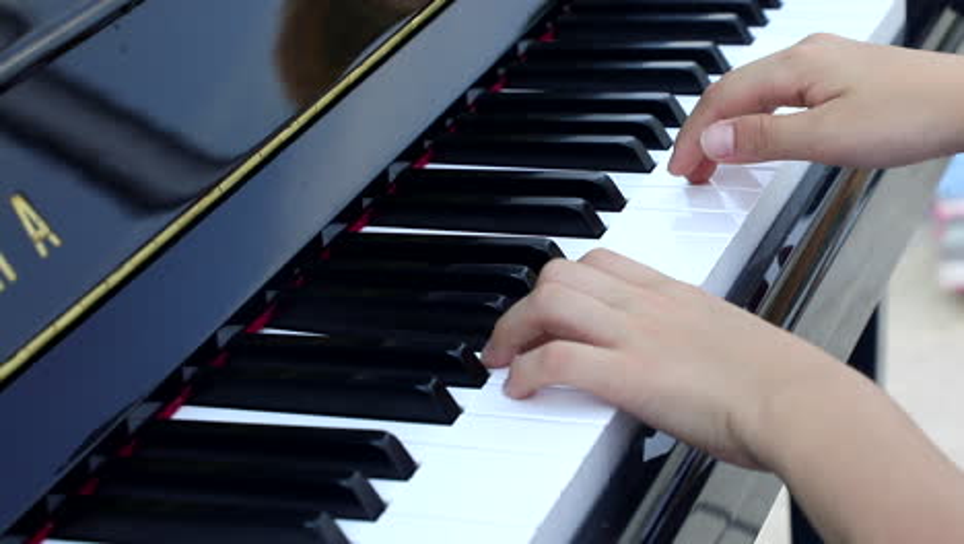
How long is the black key located at (242, 485) please? Give it in mm. Digits only. 93
Give the true size of the piano key located at (491, 468) along its longest axis. Give it in mm. Digits only. 135
What distance separates the black key located at (242, 485) from the camera? Give it in mm. Digits only. 791
